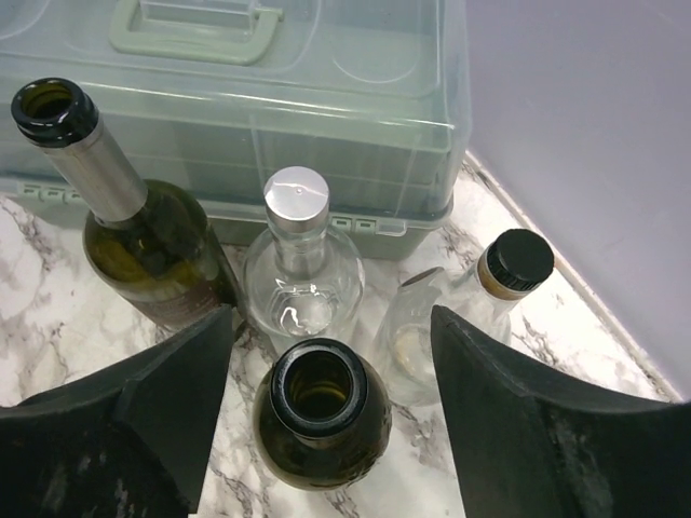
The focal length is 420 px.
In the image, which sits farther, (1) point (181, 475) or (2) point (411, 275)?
(2) point (411, 275)

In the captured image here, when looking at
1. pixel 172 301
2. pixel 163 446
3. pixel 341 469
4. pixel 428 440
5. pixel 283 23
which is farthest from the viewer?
pixel 428 440

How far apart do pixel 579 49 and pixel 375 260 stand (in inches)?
10.59

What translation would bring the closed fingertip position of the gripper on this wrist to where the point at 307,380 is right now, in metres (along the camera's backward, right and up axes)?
(0.016, -0.007, -0.018)

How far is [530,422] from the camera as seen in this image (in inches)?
2.72

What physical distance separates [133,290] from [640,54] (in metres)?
0.397

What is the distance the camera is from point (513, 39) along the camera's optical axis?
40.9 centimetres

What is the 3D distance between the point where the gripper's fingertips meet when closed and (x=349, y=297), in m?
0.142

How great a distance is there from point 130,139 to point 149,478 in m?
0.284

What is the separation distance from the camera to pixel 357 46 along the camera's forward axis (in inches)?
11.72

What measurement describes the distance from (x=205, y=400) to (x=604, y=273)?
1.496 feet

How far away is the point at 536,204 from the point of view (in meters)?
0.488

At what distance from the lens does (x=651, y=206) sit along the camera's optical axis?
36.8 cm

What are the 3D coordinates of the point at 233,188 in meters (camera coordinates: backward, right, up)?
(-0.350, -0.095, 0.061)

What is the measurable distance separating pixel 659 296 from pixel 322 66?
37.7 centimetres

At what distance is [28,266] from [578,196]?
1.886ft

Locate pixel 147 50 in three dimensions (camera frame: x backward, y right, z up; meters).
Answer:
(-0.286, -0.138, 0.145)

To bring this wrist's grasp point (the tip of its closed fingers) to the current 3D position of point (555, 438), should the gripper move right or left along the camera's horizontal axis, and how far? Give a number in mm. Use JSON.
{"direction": "right", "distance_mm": 36}

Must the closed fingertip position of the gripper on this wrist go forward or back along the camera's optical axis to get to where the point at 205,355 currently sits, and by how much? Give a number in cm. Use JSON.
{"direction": "back", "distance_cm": 2.9}

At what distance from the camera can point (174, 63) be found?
0.934 ft

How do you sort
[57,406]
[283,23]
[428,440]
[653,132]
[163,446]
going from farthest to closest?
[428,440] > [653,132] > [283,23] > [163,446] > [57,406]

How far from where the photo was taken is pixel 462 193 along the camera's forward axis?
514 millimetres

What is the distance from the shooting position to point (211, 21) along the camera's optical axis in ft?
0.992

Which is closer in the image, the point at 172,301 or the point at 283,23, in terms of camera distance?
the point at 172,301

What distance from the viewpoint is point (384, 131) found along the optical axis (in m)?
0.285

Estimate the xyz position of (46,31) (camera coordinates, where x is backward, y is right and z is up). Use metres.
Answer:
(-0.288, -0.208, 0.159)

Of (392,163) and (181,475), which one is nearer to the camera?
(181,475)
